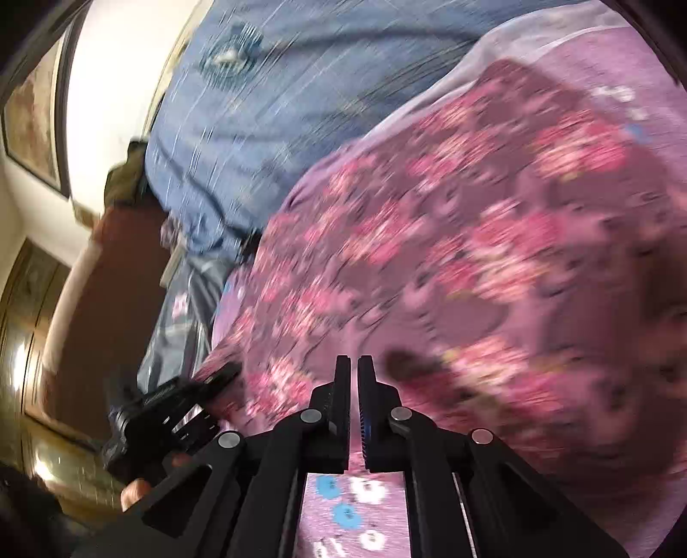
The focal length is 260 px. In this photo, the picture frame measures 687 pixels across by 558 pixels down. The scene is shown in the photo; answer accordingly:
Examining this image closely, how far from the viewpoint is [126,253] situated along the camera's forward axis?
2.100 ft

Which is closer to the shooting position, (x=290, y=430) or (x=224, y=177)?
(x=290, y=430)

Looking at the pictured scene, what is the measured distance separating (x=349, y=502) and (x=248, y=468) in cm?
11.9

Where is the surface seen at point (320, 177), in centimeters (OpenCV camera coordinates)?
(-4.0, -17.0, 35.6)

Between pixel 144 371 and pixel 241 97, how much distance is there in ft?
2.15

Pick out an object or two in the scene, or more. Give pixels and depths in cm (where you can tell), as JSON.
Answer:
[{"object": "lilac sheet", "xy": [356, 515], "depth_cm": 12.7}, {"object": "maroon garment", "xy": [472, 240]}, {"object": "blue bedspread", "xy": [300, 85], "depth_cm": 30.3}]

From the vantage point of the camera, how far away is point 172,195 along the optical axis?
0.57 metres

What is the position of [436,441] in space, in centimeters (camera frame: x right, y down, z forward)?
(2.5, 4.2, 6.4)

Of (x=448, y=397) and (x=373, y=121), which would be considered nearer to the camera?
(x=448, y=397)

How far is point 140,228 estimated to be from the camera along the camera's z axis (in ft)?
2.25

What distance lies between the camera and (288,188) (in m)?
0.45

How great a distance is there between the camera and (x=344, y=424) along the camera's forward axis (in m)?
0.08

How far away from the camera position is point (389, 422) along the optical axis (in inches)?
3.04

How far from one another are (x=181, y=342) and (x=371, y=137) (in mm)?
548

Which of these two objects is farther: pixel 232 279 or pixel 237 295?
pixel 232 279

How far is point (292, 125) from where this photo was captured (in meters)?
0.36

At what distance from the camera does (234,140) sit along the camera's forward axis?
406mm

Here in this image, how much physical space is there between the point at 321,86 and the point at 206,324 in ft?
1.64
